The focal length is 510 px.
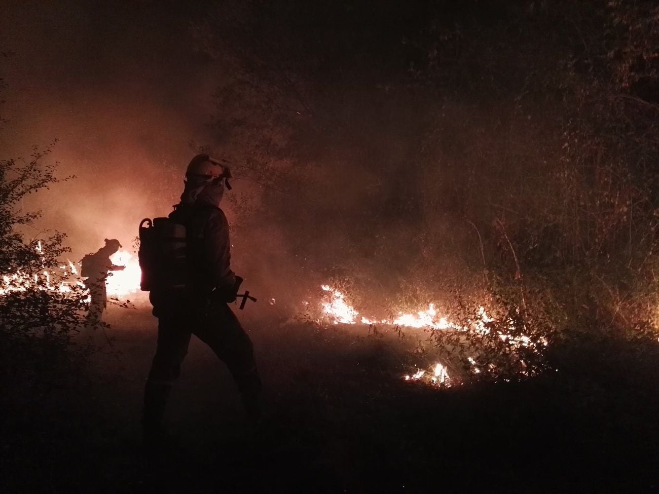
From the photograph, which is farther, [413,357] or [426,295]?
[426,295]

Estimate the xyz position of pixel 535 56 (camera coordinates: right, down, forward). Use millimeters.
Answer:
(2619, -2429, 6477)

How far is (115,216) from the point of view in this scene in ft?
55.9

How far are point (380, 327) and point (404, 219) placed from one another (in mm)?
1914

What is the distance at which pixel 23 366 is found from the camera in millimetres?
4418

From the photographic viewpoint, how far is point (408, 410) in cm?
476

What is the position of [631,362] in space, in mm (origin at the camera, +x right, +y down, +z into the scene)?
(3358, 1278, 5645)

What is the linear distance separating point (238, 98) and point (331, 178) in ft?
8.88

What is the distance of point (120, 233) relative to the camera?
17.0 metres

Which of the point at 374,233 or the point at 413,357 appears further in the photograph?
the point at 374,233

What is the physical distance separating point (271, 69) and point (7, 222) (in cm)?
620

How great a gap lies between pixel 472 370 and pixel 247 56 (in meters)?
7.46

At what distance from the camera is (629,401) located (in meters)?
4.68

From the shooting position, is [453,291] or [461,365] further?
[453,291]

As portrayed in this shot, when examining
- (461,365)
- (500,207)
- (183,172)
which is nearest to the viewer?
(461,365)

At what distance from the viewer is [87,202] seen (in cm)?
1772

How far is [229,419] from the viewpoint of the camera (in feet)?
15.3

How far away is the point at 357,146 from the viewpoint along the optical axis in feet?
30.4

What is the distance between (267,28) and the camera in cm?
960

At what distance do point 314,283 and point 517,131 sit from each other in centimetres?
500

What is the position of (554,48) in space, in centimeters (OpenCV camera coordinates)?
(283, -249, 638)

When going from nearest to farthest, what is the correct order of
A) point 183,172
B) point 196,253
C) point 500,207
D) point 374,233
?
point 196,253
point 500,207
point 374,233
point 183,172

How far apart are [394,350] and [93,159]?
1423 centimetres
